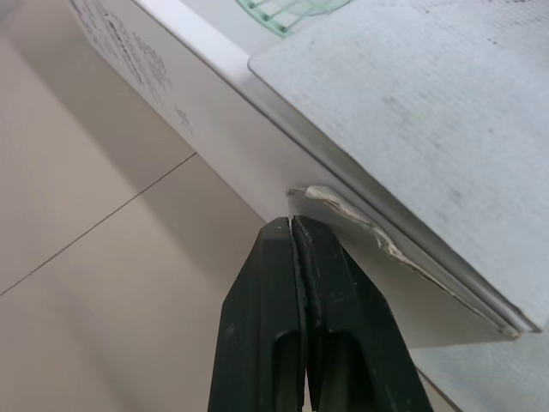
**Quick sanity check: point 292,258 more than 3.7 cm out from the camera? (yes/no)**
Yes

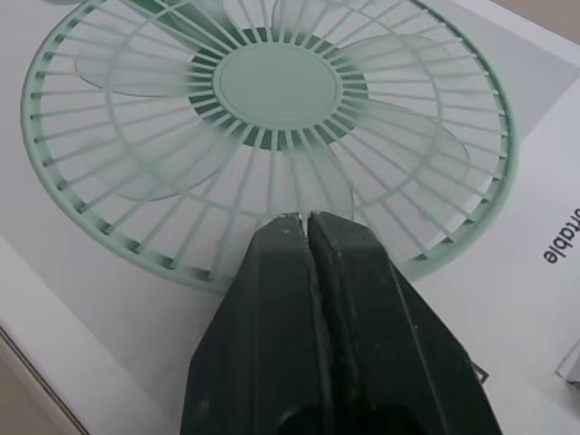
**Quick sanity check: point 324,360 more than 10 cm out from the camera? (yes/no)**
No

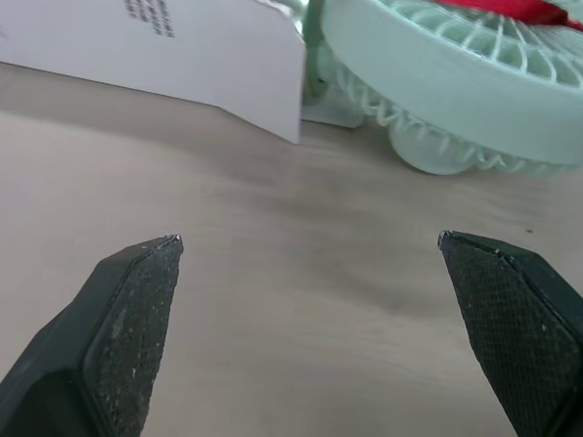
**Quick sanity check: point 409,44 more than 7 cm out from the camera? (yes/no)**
Yes

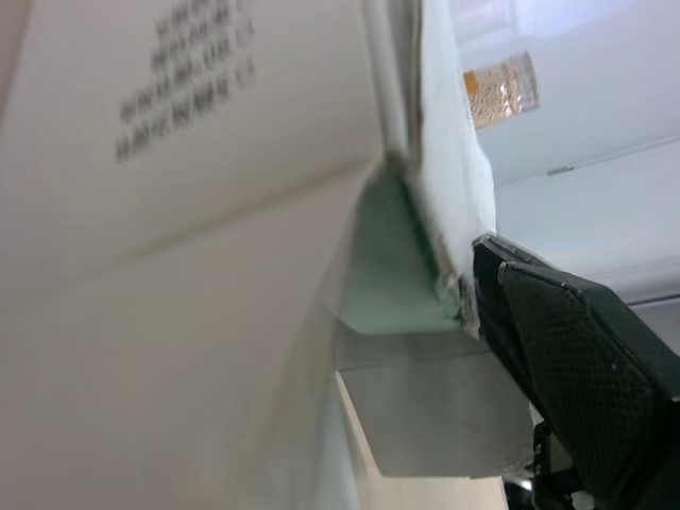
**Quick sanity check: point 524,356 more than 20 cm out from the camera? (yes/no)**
No

